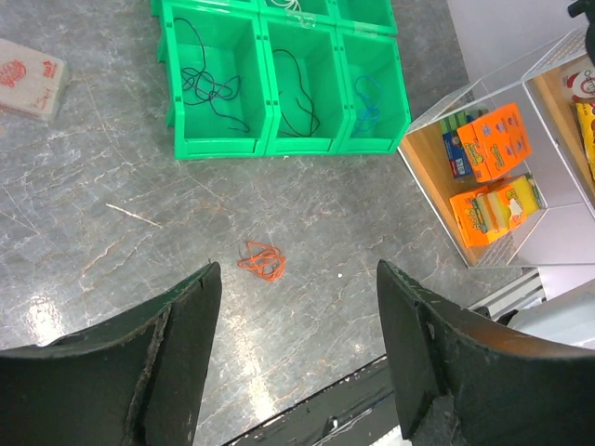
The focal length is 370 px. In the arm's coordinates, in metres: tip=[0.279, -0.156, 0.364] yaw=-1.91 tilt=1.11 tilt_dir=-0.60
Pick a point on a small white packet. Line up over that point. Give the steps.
Small white packet: at (30, 65)
Going straight down, the gripper lands at: (173, 284)
Gap right in the image ≈ -0.168 m
Gap up in the image ≈ 0.235 m
Image right, in the arm's axes = (cos(yaw), sin(yaw)) = (cos(-1.91), sin(-1.91)) = (-0.333, -0.943)
Image up, in the arm's axes = (-sin(yaw), cos(yaw)) = (0.943, -0.333)
Move = gap right * image right + gap up * image up = -0.168 * (-0.333, -0.943) + 0.235 * (0.943, -0.333) = (0.278, 0.080) m
Target = tip + move = (0.279, -0.156) + (0.278, 0.080) = (0.557, -0.076) m
Distance to move = sqrt(0.278^2 + 0.080^2) = 0.289 m
Lined up before moving (within 0.02 m)? 0.289 >= 0.02, so no
